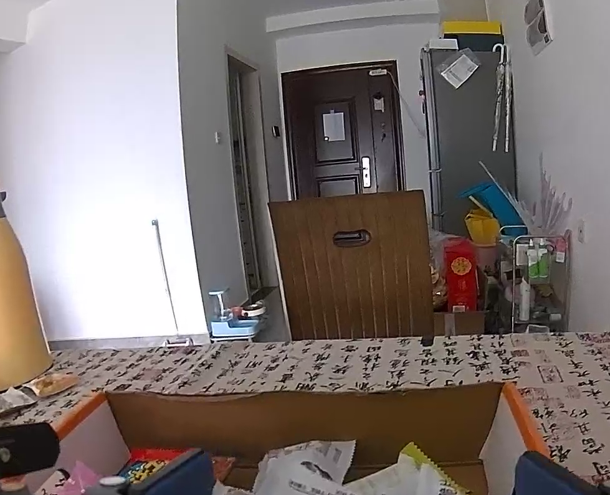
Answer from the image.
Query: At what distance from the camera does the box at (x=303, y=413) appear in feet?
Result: 1.1 ft
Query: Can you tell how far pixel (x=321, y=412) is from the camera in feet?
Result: 1.1 ft
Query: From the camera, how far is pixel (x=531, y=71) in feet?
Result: 7.1 ft
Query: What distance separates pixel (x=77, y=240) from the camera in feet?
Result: 9.8 ft
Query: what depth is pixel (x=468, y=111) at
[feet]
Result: 9.1 ft
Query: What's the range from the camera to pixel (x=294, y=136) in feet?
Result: 15.7 ft
